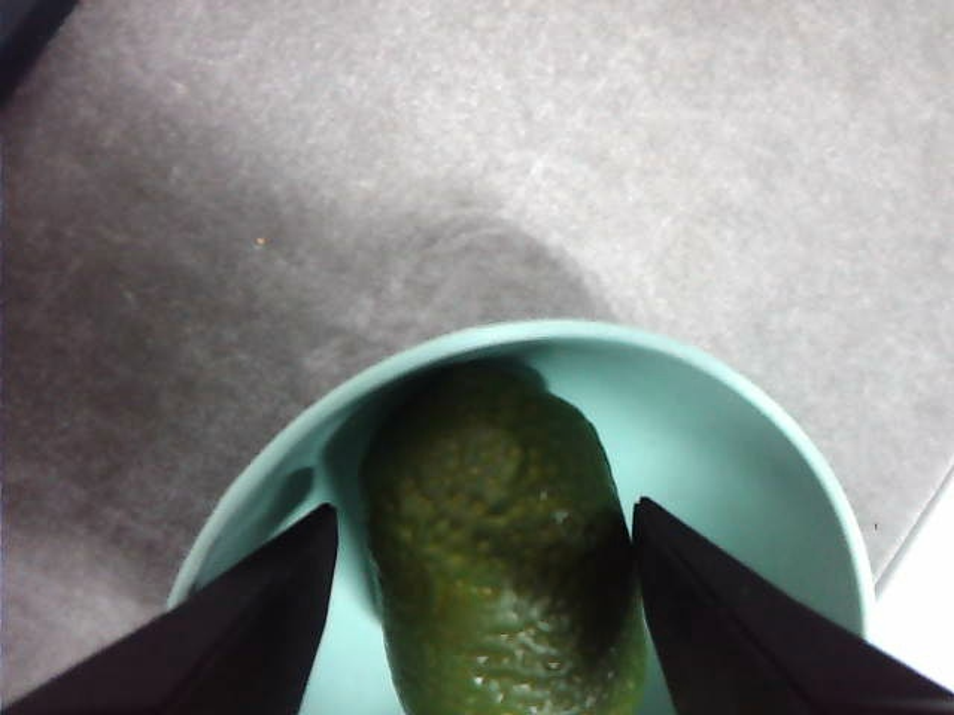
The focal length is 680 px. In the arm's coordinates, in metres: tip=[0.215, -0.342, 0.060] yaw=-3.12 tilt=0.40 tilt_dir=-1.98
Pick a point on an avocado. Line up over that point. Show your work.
Avocado: at (500, 550)
Spot straight below the gripper: (493, 521)
Error right in the picture ≈ -0.003 m
Error up in the picture ≈ 0.000 m
Picture right, in the arm's axes = (cos(yaw), sin(yaw)) = (cos(-3.12), sin(-3.12)) = (-1.000, -0.022)
Picture up, in the arm's axes = (-sin(yaw), cos(yaw)) = (0.022, -1.000)
Move = error right × picture right + error up × picture up = -0.003 × (-1.000, -0.022) + 0.000 × (0.022, -1.000) = (0.003, 0.000) m
New position = tip + move = (0.215, -0.342) + (0.003, 0.000) = (0.218, -0.342) m
Distance to move = √(0.003² + 0.000²) = 0.003 m
Lined up already (within 0.02 m)? 0.003 < 0.02, so yes
